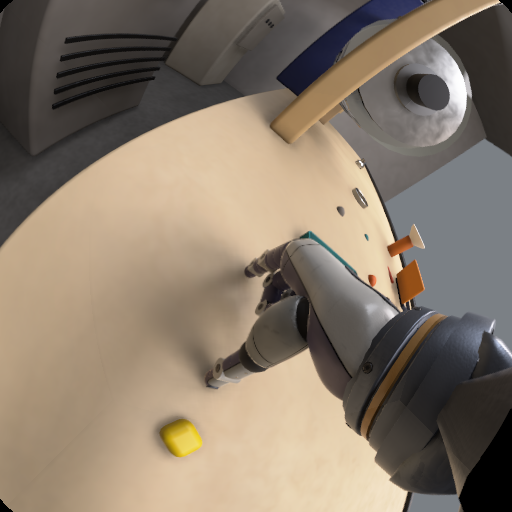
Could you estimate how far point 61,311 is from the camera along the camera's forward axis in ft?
0.33

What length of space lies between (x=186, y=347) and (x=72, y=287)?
10.0 centimetres

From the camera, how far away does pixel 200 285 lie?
7.30 inches

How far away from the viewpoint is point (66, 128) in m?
0.78

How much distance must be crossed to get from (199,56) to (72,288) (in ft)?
10.79

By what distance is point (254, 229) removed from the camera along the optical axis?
26.6 centimetres

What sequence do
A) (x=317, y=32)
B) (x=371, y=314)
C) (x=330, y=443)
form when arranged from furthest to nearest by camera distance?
(x=317, y=32)
(x=330, y=443)
(x=371, y=314)

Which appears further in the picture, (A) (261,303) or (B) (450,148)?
(B) (450,148)

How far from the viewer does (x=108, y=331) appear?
4.67 inches

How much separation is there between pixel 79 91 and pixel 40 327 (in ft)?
4.70

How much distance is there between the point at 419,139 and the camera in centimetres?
50.3

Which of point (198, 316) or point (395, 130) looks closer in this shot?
point (198, 316)

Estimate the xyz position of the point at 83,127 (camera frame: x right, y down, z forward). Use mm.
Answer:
(-1189, -886, 930)

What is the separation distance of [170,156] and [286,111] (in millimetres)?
366

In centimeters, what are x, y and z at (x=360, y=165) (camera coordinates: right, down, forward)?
(74.5, -64.5, 129.8)

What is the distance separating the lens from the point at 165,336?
145 mm

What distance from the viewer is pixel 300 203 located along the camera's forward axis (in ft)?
1.26

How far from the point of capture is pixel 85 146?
938 mm

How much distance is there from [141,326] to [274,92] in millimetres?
1092

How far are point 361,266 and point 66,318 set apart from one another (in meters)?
0.53

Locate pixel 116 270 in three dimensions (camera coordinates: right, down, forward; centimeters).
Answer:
(-10.8, 1.1, 14.1)

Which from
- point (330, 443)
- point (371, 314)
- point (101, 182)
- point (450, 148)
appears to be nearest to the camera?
point (371, 314)

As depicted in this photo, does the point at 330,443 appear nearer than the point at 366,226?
Yes
